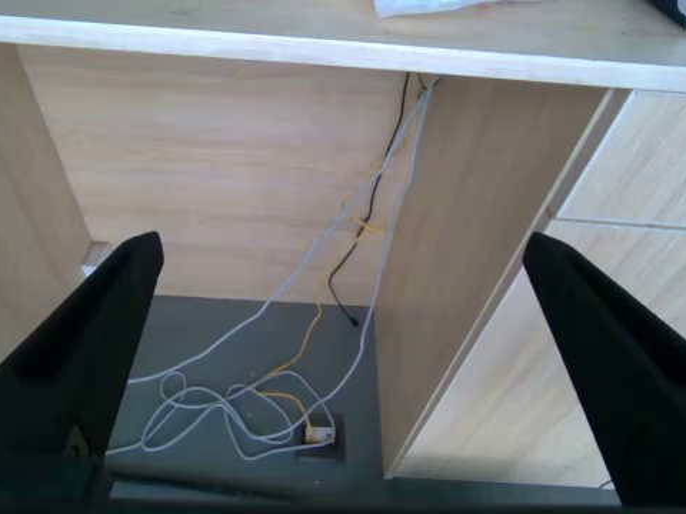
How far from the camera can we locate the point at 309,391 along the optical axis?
118.3cm

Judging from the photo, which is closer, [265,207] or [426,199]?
[426,199]

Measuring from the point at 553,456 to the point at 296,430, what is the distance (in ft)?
1.79

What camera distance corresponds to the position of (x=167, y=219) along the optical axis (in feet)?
3.69

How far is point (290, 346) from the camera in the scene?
125.6 centimetres

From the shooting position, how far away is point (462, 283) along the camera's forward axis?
689 mm

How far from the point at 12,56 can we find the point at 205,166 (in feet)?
1.27

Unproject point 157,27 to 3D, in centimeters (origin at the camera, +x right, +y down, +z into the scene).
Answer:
(-13.1, -16.1, 33.1)

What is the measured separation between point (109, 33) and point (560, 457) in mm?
973

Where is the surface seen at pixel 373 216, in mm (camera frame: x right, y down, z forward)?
(68, -91, 1102)

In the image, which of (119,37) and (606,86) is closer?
(119,37)

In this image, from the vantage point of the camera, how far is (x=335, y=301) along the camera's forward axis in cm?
134.4

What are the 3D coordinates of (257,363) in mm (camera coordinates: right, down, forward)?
(-220, 276, 1217)

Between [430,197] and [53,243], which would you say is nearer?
[430,197]

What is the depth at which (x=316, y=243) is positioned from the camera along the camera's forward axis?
117.9cm

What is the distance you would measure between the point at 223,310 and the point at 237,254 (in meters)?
0.19

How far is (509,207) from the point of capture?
0.56 meters

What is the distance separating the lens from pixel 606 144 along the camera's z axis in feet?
1.33

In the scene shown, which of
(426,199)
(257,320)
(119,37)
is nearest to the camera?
(119,37)

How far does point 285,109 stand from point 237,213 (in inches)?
11.71

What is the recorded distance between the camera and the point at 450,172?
761mm

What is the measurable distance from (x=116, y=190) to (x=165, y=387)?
0.49 meters

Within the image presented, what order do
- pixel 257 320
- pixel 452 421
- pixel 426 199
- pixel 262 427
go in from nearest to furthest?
pixel 452 421
pixel 426 199
pixel 262 427
pixel 257 320
